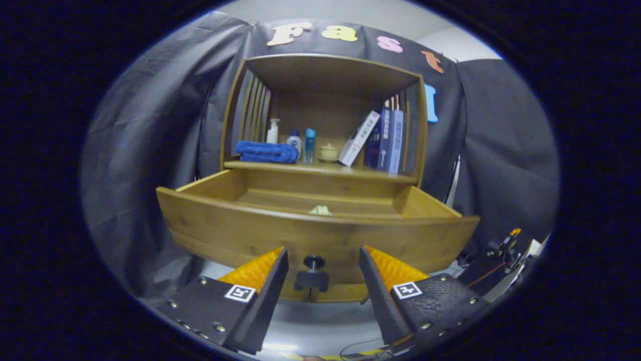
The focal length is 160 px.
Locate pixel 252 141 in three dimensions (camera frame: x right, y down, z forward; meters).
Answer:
(-0.266, -0.197, 0.549)

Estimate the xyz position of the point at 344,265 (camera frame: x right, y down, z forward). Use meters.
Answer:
(0.024, 0.109, 0.176)

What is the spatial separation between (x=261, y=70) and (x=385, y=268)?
0.66 meters

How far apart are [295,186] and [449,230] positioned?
43.5cm

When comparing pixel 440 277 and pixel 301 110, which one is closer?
pixel 440 277

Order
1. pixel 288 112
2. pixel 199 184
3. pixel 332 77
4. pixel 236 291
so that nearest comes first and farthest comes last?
1. pixel 236 291
2. pixel 199 184
3. pixel 332 77
4. pixel 288 112

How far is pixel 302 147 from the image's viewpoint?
0.70m

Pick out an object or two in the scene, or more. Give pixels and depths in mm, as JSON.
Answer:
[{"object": "pulled-out drawer", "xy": [240, 228], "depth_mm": 163}]

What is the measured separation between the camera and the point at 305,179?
50.1 cm

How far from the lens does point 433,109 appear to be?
0.73 metres

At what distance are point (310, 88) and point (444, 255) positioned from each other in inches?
31.09

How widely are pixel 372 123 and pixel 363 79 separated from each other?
0.20 meters

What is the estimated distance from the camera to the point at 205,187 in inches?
10.56

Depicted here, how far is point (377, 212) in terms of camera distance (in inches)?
17.73

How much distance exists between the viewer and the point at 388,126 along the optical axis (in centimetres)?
51.6

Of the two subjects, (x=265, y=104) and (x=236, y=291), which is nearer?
(x=236, y=291)

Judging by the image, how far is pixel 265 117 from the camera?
64.1 cm

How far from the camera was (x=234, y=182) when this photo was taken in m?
0.41
